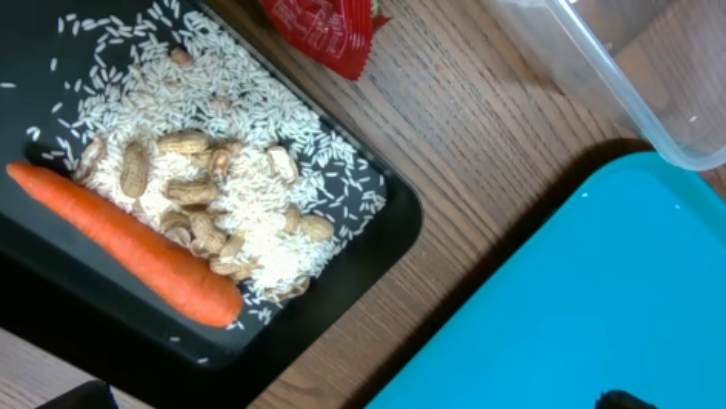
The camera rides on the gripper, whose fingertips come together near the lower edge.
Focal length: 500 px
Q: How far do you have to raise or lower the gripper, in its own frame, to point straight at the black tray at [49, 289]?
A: 77 millimeters down
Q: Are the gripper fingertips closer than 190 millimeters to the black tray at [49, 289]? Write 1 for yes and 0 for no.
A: 0
